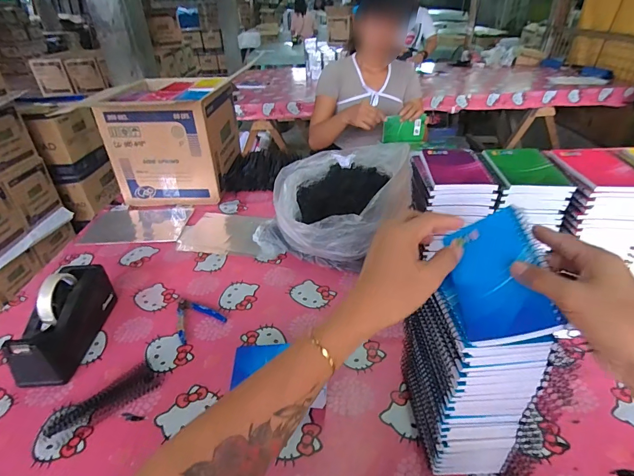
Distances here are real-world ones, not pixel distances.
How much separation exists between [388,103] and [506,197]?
1.030 metres

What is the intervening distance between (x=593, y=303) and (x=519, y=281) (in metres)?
0.064

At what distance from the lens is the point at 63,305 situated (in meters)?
0.620

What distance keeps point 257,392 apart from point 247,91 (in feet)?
8.739

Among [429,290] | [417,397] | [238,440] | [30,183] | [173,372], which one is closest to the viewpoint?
[238,440]

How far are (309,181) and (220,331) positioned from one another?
0.475m

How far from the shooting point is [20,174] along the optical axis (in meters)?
2.018

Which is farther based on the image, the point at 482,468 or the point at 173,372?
the point at 173,372

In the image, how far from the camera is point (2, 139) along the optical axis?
1.962 meters

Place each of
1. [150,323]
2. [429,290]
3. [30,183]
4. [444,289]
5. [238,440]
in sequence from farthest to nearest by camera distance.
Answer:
1. [30,183]
2. [150,323]
3. [444,289]
4. [429,290]
5. [238,440]

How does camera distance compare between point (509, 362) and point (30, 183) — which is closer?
point (509, 362)

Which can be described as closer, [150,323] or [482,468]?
[482,468]

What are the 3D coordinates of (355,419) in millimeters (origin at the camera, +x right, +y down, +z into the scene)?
(54, 255, 518)

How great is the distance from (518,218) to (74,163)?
105.40 inches

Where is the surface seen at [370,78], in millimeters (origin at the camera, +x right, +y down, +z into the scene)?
(209, -620, 1430)

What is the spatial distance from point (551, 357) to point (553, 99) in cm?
247.9

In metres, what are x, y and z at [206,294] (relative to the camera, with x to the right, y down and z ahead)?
(-0.226, 0.115, 0.750)

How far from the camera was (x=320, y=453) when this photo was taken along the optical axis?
482 mm

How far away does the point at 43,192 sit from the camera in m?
2.131

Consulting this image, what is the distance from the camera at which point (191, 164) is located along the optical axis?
104.2cm

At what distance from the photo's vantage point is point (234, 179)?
3.797 ft

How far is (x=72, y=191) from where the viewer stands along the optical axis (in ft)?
7.782

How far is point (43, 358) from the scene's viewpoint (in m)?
0.560
